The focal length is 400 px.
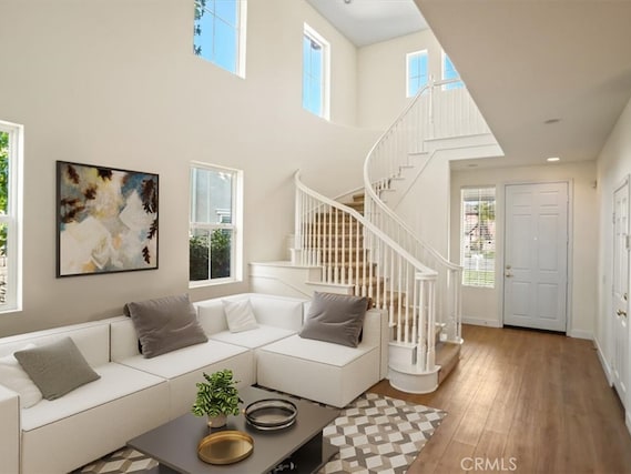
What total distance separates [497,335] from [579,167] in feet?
8.88

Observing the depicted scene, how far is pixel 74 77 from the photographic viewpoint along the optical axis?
3173 millimetres

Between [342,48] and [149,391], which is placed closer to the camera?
[149,391]

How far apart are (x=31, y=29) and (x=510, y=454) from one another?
444 centimetres

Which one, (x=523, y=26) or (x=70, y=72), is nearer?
(x=523, y=26)

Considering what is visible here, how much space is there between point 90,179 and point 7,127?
0.63m

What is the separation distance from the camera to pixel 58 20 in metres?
3.05

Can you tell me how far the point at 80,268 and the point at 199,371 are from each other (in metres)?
1.29

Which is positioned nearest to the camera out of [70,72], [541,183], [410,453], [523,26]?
[523,26]

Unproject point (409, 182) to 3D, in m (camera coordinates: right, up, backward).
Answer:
(1.37, 0.79, -5.85)

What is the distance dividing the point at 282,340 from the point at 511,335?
3760mm

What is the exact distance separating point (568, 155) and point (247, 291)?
4.57 meters

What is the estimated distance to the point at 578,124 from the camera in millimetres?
3875

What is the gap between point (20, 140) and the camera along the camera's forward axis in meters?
2.89

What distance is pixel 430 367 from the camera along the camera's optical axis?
12.1ft

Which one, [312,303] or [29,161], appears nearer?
[29,161]

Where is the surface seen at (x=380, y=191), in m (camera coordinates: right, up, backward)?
(0.96, 0.67, -5.91)

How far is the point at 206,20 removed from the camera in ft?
14.6

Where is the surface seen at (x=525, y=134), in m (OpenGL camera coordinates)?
(2.24, 1.09, -4.29)

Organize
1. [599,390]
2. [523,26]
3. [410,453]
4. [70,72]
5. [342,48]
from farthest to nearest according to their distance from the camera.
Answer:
1. [342,48]
2. [599,390]
3. [70,72]
4. [410,453]
5. [523,26]

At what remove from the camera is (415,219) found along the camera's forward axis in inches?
229

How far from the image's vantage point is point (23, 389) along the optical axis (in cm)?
232

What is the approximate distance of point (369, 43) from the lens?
7.39 meters
